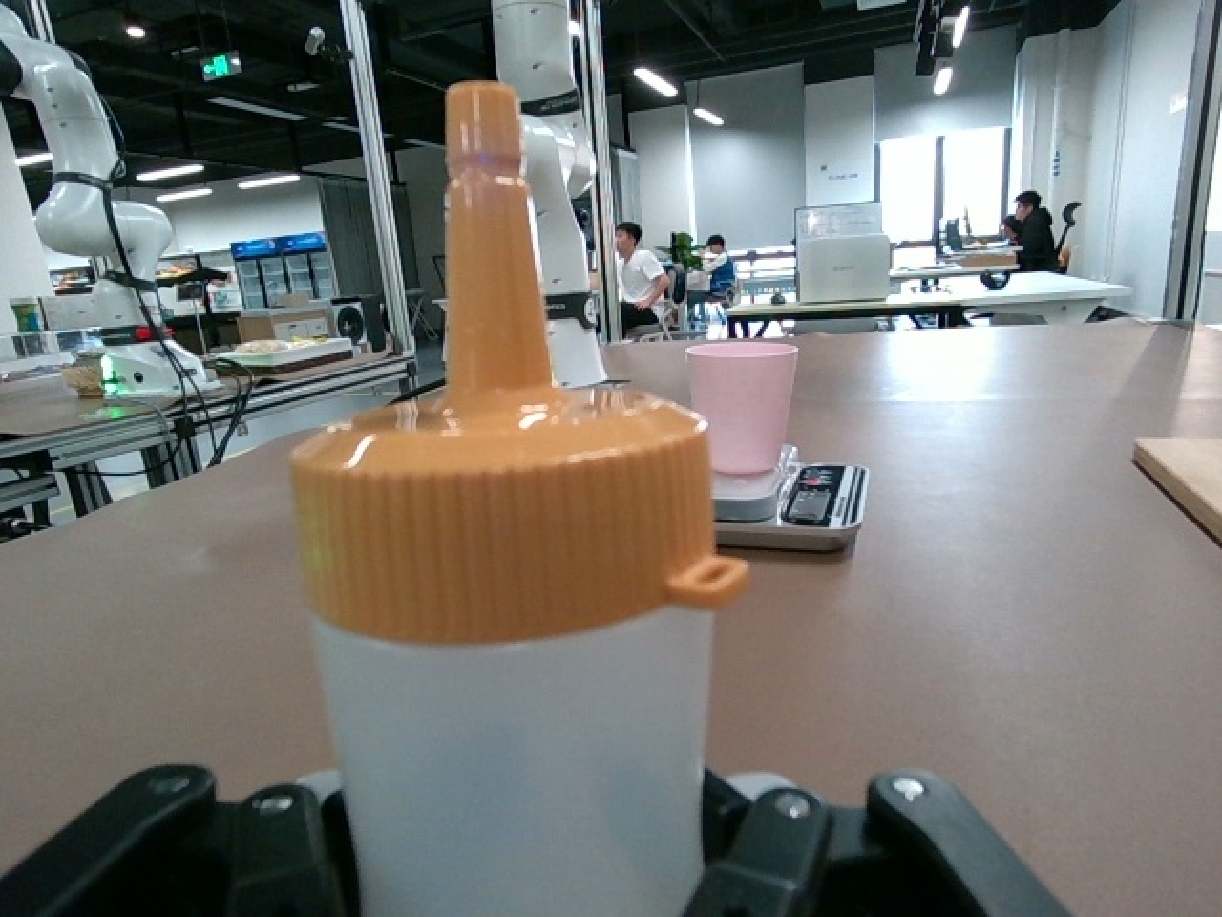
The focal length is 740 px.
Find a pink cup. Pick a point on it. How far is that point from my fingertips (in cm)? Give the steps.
Where the fingertips would meet: pixel (567, 731), depth ~ 16.4 cm
Pink cup: pixel (739, 381), depth ~ 48.6 cm
Forward = object depth - fingertip depth = 48.6 - 16.4 = 32.2 cm
Right of the fingertips ~ 9.2 cm
Down from the fingertips ~ -11.3 cm
Straight-line distance = sqrt(forward**2 + right**2 + down**2) = sqrt(32.2**2 + 9.2**2 + (-11.3)**2) = 35.3 cm
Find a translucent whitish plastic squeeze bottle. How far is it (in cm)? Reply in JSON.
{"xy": [516, 572], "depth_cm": 7.7}
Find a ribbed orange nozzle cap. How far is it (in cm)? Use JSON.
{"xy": [510, 507], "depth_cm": 7.6}
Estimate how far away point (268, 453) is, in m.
0.865
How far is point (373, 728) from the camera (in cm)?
8.5
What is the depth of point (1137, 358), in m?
1.077
